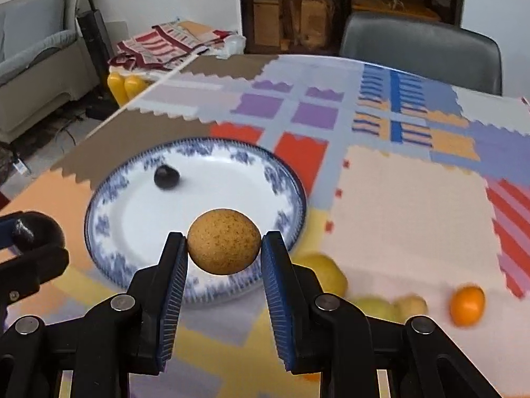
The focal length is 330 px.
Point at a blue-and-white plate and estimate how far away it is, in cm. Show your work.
Position in the image: (129, 220)
Edges: (84, 230), (298, 180)
Size in the image = √((298 − 84)² + (230 − 180)²) = 220 px
Real size ≈ 22.0 cm
Depth = focal length × real size ÷ size in the image = 330 × 22.0 ÷ 220 = 33.0 cm
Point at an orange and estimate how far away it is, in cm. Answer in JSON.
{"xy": [469, 299], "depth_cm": 17.7}
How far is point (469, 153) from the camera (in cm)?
35.1
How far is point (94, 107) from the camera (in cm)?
202.6
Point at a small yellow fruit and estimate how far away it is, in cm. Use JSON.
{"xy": [331, 280], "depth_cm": 19.9}
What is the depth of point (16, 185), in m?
1.51
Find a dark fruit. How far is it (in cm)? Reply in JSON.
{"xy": [167, 177], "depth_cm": 33.7}
